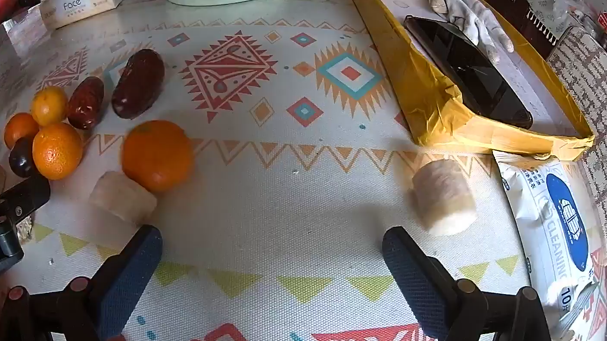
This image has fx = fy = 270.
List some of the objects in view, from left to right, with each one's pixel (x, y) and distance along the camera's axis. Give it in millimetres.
orange citrus fruit: [57, 149]; 115 mm
dark red date: [84, 107]; 137 mm
beige cylindrical food piece: [114, 192]; 96 mm
dark red date: [139, 85]; 142 mm
orange citrus fruit: [157, 155]; 108 mm
beige cylindrical food piece: [445, 201]; 94 mm
black smartphone: [484, 91]; 158 mm

